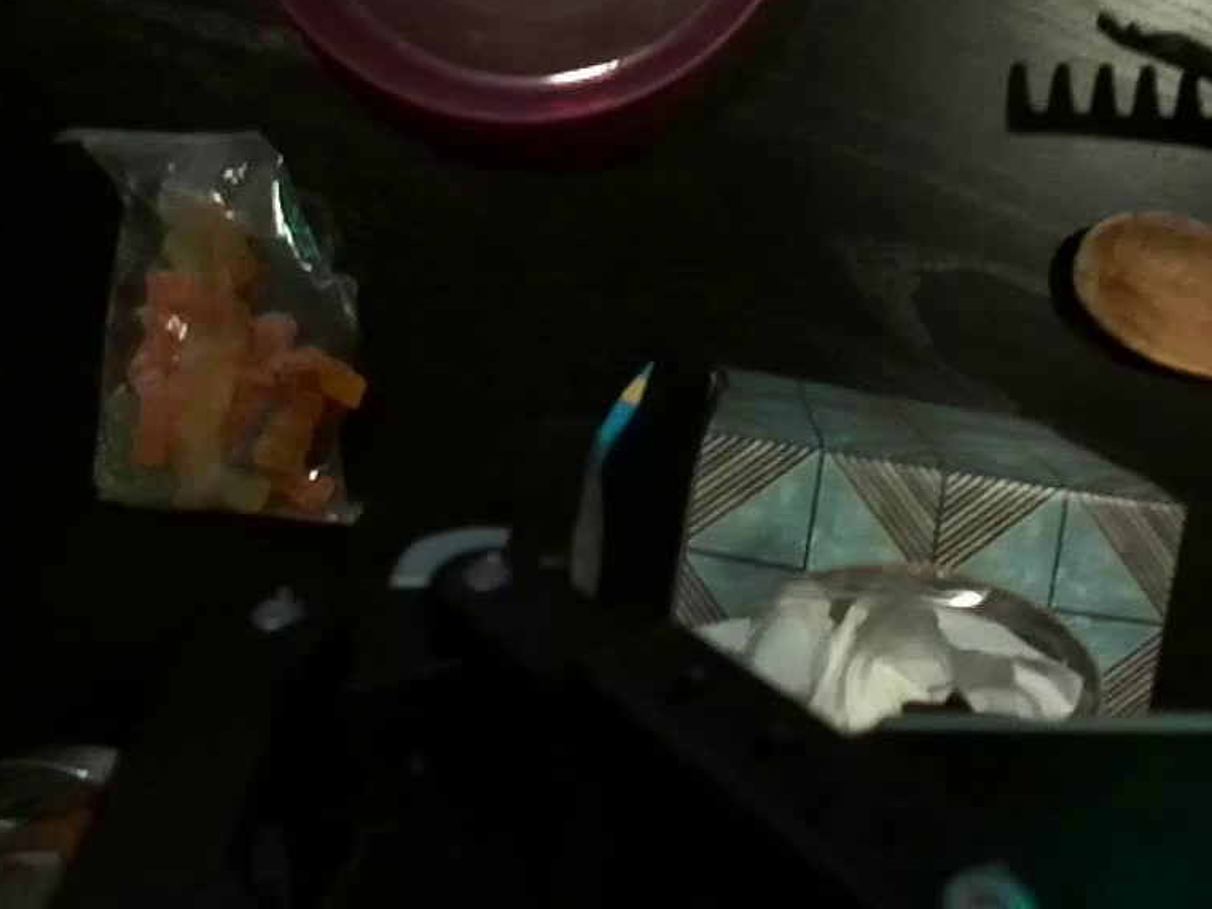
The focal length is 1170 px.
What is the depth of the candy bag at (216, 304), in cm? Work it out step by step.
True size ~ 12.0 cm
Opposite edges: (200, 135), (237, 512)
Apparent size = sqrt((237 - 200)**2 + (512 - 135)**2) = 379 px
Distance = focal length * true size / apparent size = 1170 * 12.0 / 379 = 37.0 cm
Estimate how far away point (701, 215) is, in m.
0.39
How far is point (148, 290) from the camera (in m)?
0.38
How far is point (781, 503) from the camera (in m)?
0.26
